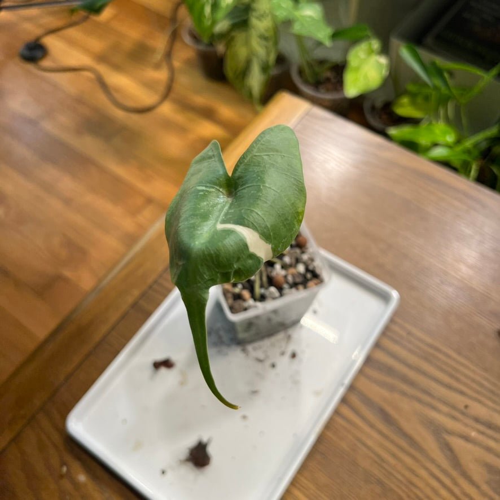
The length of the white plastic plant pot at pixel x=271, y=308 is what? Answer in a sentence.
Answer:
Tip to tip, the white plastic plant pot at pixel x=271, y=308 measures about 3.1 inches.
